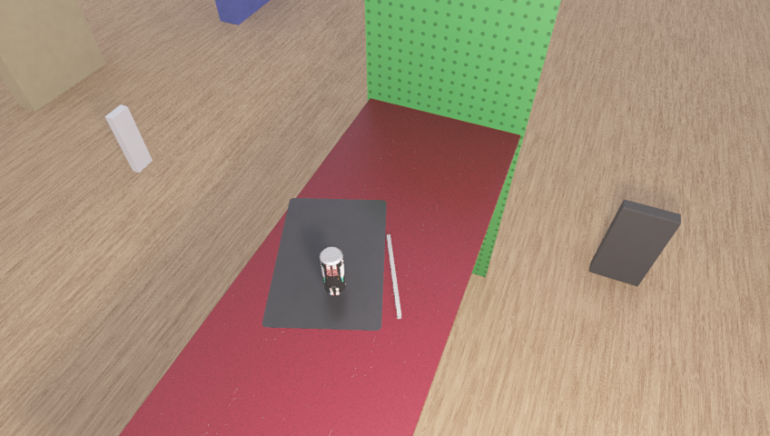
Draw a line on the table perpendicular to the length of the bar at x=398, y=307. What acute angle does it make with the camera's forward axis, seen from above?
84 deg.
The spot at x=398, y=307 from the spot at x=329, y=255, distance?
212 mm.
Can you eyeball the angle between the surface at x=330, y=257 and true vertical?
89 deg.
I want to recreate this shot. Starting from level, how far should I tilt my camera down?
48 deg.
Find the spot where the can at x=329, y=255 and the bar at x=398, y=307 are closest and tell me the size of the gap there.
119 mm.
